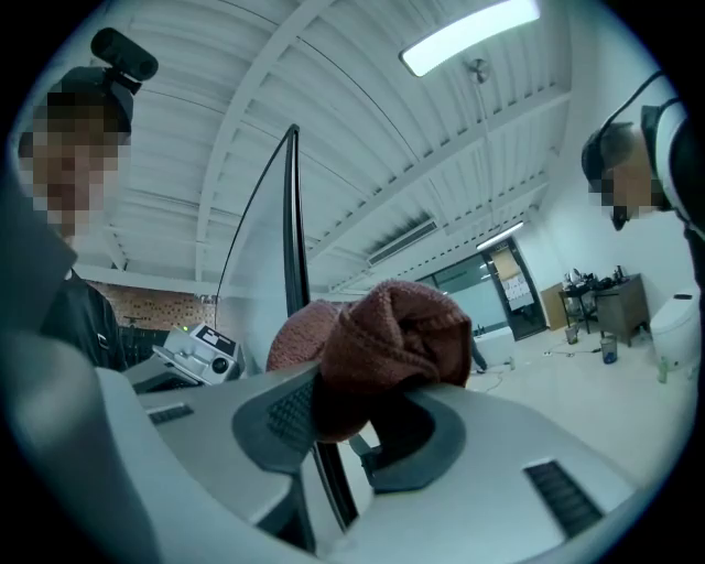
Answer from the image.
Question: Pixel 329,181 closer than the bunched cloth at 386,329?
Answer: nope

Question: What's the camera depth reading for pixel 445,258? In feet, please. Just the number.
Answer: 13.4

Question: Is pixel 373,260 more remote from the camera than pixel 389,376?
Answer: yep

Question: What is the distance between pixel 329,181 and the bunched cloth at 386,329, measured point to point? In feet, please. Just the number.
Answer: 6.0

